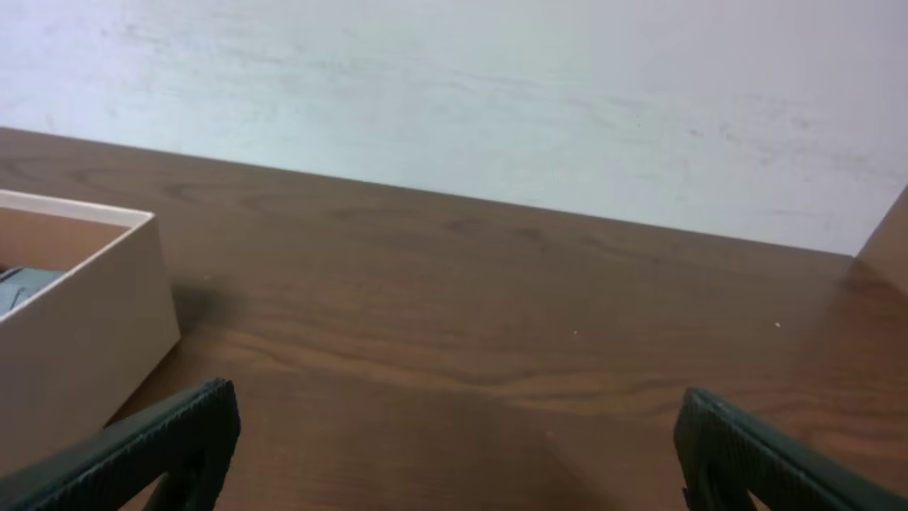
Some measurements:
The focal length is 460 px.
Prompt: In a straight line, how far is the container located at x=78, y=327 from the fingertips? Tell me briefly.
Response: roughly 9.0 inches

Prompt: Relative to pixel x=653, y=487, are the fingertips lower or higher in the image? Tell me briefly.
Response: In the image, the fingertips appear higher than pixel x=653, y=487.

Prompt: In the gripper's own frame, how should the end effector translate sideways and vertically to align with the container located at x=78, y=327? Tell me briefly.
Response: Go 7.4 inches left and 2.3 inches down.

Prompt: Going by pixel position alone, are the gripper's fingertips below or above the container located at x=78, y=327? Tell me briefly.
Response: The gripper's fingertips appear below the container located at x=78, y=327 in the picture.

